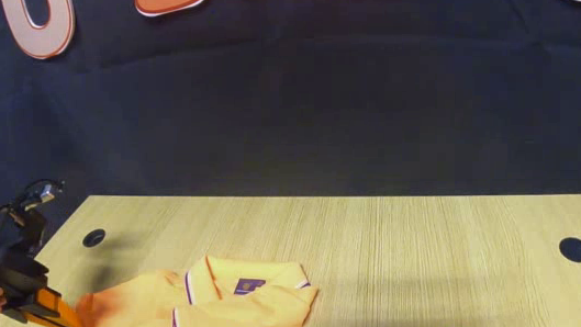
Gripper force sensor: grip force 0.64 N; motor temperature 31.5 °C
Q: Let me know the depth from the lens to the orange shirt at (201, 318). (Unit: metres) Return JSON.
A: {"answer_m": 0.416}
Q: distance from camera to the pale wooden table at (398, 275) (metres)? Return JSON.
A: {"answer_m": 0.434}
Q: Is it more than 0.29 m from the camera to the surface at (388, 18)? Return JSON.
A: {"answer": true}
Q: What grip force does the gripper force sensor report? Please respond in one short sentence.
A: The reported grip force is 0.64 N.
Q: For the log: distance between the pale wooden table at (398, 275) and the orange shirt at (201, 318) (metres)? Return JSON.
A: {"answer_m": 0.274}
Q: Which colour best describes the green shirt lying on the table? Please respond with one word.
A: Orange
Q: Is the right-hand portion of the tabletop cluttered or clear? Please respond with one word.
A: Clear
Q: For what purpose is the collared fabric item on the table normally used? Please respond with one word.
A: Wearing
